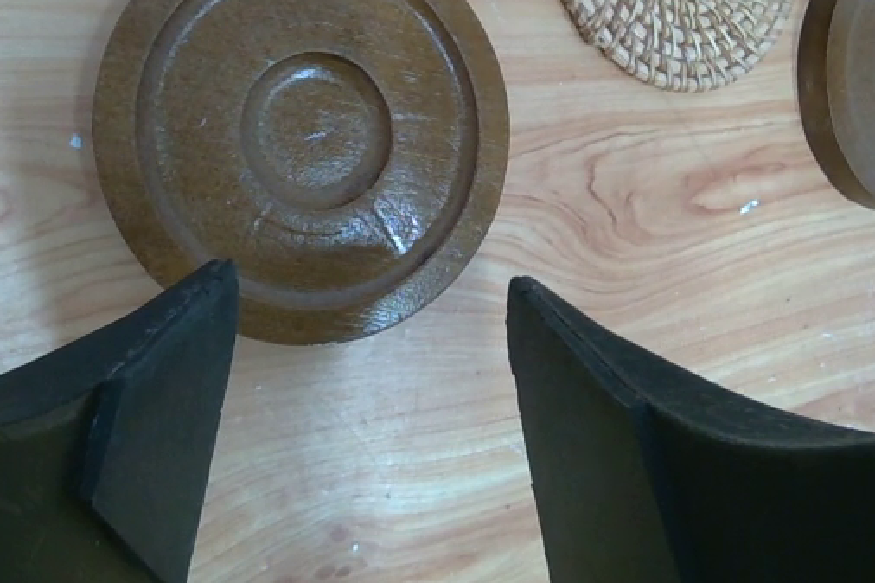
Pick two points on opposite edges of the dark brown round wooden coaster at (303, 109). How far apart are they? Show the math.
Real size ≈ 11.0 cm
Opposite edges: (121, 14), (483, 238)
Size in pixels = √((483 - 121)² + (238 - 14)²) = 426 px
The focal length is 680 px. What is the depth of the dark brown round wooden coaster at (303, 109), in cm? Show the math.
Distance = focal length · real size / size in pixels = 680 · 11.0 / 426 = 17.6 cm
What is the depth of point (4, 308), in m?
0.157
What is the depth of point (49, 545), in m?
0.067
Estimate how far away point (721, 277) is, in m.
0.238
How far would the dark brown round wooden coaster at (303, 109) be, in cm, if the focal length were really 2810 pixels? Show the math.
Distance = focal length · real size / size in pixels = 2810 · 11.0 / 426 = 72.6 cm
